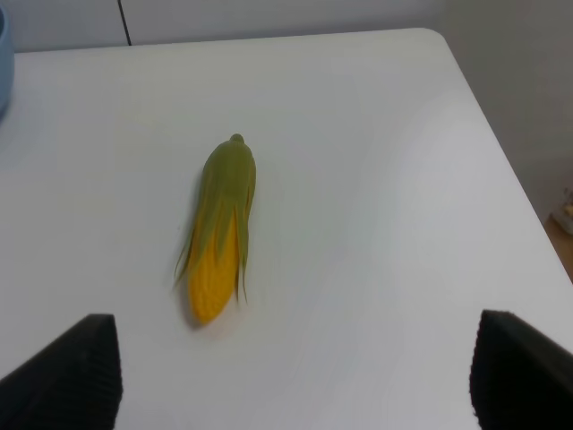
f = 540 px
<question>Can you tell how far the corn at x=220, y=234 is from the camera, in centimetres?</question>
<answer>42.8 cm.</answer>
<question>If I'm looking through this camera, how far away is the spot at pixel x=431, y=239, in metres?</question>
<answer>0.472 m.</answer>
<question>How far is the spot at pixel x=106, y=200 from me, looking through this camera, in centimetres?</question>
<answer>50.3 cm.</answer>
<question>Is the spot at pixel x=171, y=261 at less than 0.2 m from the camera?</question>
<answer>No.</answer>
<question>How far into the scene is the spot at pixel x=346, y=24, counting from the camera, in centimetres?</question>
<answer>68.0 cm.</answer>
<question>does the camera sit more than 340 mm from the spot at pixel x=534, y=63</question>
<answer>Yes.</answer>
